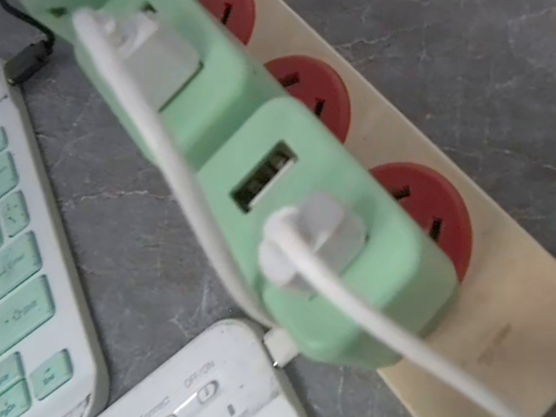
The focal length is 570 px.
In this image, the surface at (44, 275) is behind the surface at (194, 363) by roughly 35 mm.
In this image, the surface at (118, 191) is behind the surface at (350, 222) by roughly 129 mm.
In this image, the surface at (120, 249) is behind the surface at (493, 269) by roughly 88 mm.
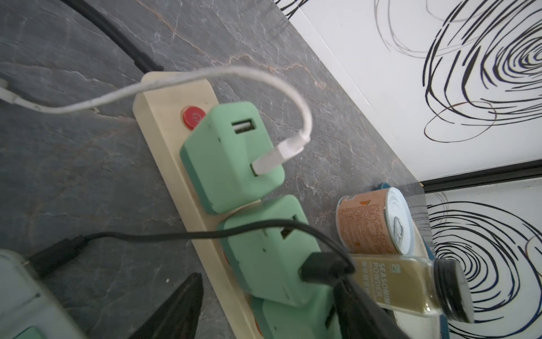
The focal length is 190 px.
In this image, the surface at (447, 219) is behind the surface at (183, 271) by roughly 425 mm.
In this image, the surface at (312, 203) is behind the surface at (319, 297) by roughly 137 mm.
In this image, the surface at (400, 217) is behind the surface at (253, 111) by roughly 133 mm.
